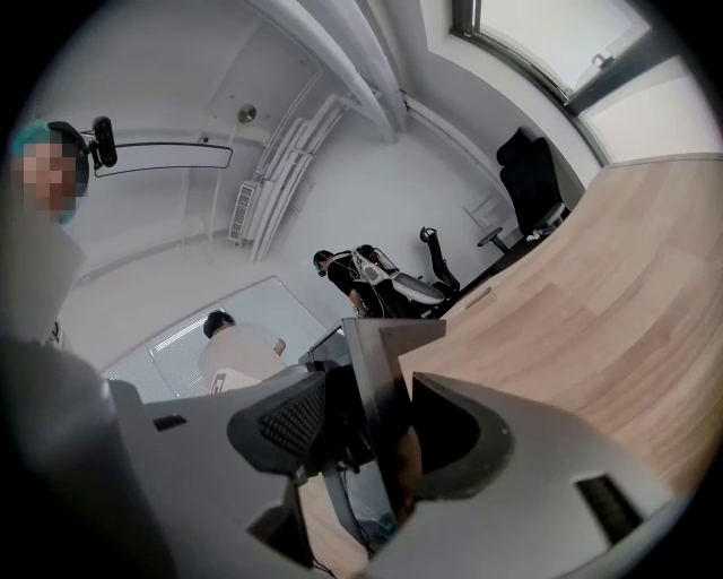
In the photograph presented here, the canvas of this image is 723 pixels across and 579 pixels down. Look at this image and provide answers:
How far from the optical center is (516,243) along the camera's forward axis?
1025mm

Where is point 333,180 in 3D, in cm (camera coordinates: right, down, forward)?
(-42.8, -151.5, 213.6)

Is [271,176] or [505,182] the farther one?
[271,176]

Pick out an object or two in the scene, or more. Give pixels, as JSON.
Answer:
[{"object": "telephone", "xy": [377, 373]}]

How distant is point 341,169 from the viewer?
2041 millimetres

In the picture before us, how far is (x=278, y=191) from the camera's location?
1.963 metres

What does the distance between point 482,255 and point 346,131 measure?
2.378m

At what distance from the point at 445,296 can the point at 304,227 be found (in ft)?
7.392

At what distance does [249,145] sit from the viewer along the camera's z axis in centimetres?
159.0

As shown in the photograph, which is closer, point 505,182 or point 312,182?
point 505,182

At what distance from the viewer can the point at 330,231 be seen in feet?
7.897

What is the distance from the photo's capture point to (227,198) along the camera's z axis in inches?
78.28

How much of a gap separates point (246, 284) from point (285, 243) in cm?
94.6

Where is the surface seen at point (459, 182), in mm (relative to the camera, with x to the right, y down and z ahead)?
(1071, -1202, 1608)

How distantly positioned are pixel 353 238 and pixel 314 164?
1.271 meters

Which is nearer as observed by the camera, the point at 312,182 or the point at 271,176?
the point at 271,176

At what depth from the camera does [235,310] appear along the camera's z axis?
6.793 ft

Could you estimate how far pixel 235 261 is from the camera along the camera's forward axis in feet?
7.970
